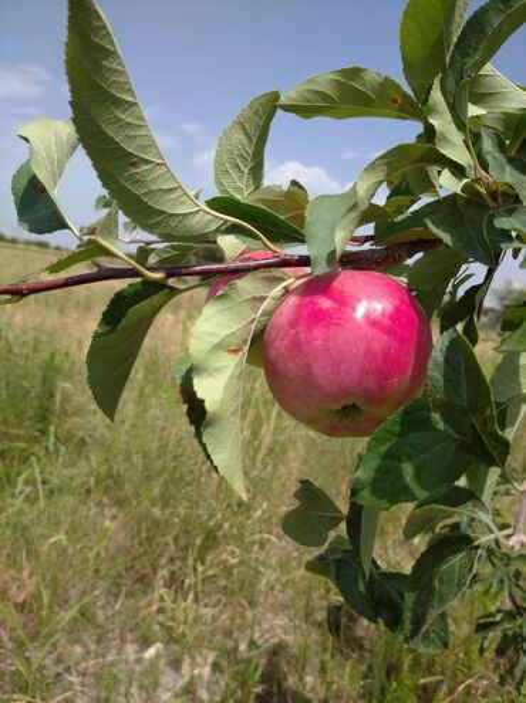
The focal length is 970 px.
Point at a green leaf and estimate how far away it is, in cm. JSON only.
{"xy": [229, 362], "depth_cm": 40.5}
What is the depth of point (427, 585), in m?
0.377
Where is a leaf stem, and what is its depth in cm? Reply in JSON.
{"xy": [130, 260], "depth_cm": 40.2}
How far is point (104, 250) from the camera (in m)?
0.401
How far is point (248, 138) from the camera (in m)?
0.479
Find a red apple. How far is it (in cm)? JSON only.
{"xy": [346, 351], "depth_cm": 40.8}
